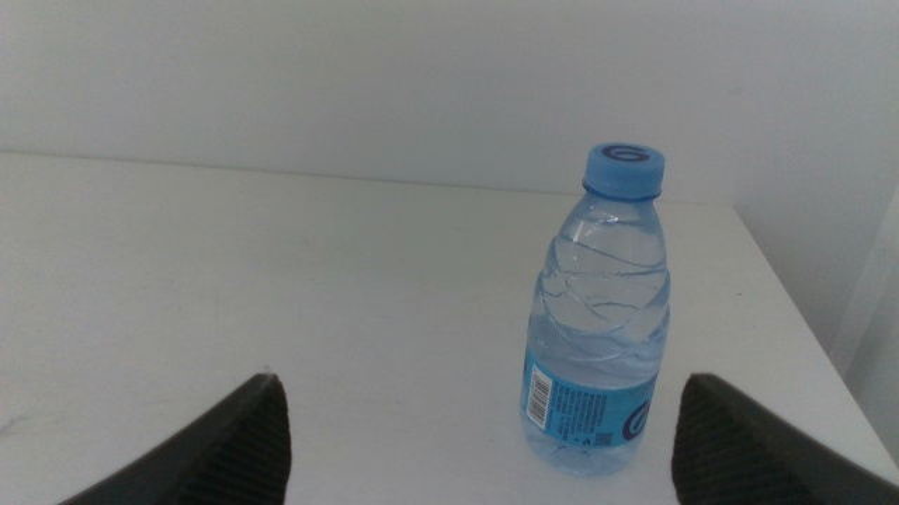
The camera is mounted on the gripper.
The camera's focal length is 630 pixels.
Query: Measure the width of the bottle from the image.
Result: around 2.3 inches
